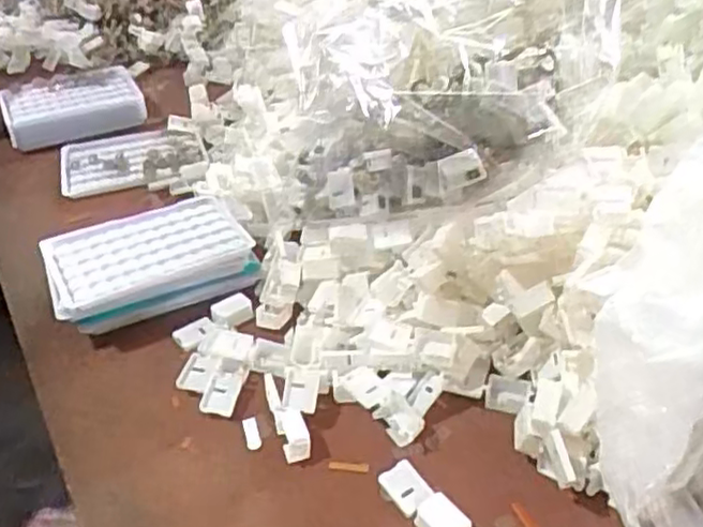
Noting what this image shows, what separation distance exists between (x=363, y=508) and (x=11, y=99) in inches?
24.00

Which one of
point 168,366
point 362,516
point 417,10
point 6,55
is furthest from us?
point 6,55

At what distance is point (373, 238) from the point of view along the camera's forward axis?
468mm

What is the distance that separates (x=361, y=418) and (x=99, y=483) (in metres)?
0.147

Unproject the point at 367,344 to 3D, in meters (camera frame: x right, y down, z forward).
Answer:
(0.009, 0.049, 0.430)

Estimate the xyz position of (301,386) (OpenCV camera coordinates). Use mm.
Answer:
(-29, 73, 423)

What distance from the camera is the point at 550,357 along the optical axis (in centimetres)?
41.4

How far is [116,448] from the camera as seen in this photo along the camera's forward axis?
0.412 metres

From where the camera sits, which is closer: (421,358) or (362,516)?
(362,516)

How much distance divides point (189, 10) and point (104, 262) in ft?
1.700

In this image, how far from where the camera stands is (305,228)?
0.536m

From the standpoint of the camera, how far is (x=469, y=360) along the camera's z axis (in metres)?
0.427

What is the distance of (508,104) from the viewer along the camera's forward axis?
0.460 metres

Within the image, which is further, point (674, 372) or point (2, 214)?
point (2, 214)

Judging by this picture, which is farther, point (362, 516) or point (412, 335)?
point (412, 335)

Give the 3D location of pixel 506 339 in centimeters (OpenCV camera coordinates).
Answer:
(9.6, 4.7, 44.0)

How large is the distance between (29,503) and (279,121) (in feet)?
1.738

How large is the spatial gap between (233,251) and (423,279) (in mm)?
150

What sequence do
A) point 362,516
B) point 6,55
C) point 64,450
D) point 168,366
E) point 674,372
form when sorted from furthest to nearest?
1. point 6,55
2. point 168,366
3. point 64,450
4. point 362,516
5. point 674,372

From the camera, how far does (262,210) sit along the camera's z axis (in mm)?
577

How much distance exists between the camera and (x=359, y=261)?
47.7 centimetres

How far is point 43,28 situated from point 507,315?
2.710 feet

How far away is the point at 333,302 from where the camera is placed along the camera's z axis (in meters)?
0.457
